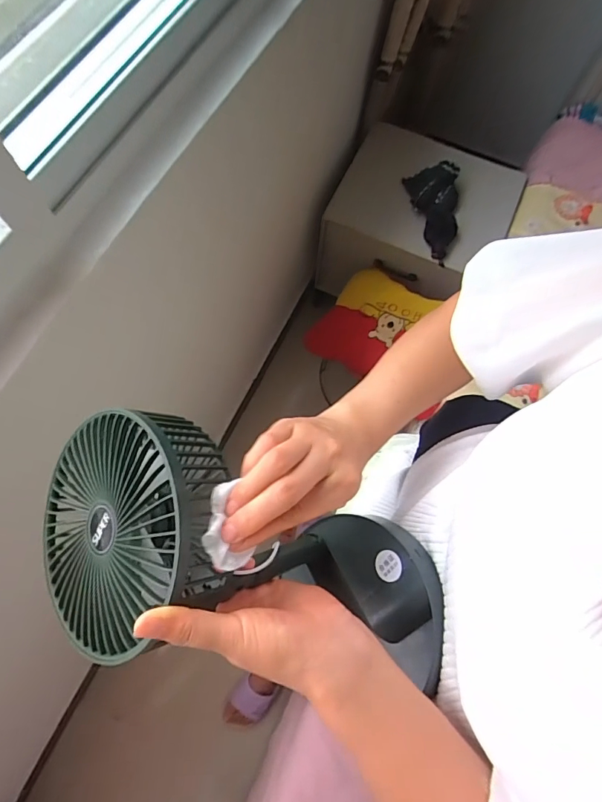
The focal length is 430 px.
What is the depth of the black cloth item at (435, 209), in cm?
116.0
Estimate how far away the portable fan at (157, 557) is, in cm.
32.1
